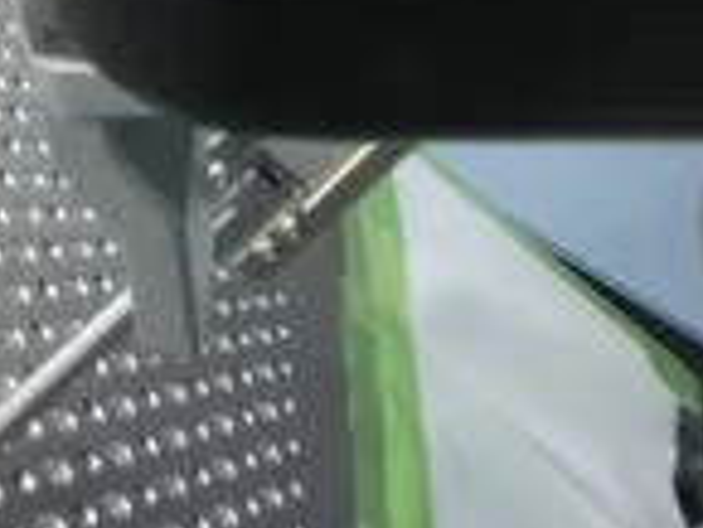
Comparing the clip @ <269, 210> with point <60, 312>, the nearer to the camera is the clip @ <269, 210>.
